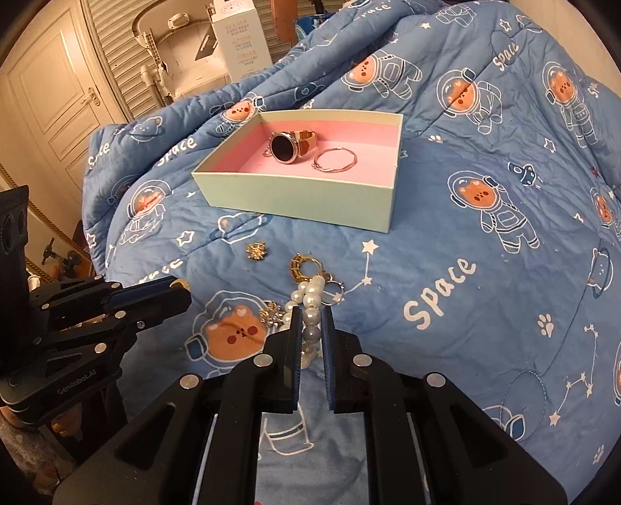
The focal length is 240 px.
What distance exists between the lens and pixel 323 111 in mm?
267

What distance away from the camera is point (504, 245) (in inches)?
6.46

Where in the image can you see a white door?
[56, 100]

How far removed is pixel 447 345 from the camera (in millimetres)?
133

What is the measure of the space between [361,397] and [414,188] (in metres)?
0.214

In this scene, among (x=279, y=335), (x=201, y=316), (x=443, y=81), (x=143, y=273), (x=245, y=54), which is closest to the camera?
(x=279, y=335)

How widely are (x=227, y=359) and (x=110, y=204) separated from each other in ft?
1.170

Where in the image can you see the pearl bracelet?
(311, 298)

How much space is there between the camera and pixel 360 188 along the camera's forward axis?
170mm

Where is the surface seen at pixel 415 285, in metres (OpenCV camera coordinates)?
(0.078, 0.025, 0.165)

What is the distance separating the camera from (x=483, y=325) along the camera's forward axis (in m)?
0.133

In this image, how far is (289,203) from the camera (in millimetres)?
210

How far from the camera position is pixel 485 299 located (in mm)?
144

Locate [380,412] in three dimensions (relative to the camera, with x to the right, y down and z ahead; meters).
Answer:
(0.020, 0.046, 0.055)

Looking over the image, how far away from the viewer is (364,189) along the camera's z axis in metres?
0.168

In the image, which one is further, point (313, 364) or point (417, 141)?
point (417, 141)

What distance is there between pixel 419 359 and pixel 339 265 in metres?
0.094

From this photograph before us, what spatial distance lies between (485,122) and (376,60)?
17.7 cm

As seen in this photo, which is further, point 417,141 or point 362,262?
point 417,141
